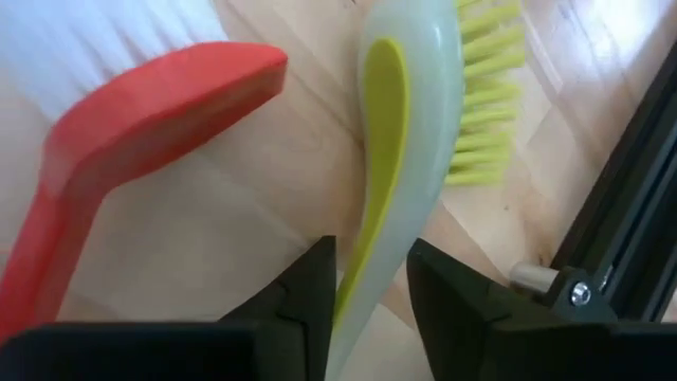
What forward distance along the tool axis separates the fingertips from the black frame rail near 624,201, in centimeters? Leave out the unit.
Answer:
5.5
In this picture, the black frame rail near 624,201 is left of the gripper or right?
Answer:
right
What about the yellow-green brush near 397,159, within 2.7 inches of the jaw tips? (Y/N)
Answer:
Y
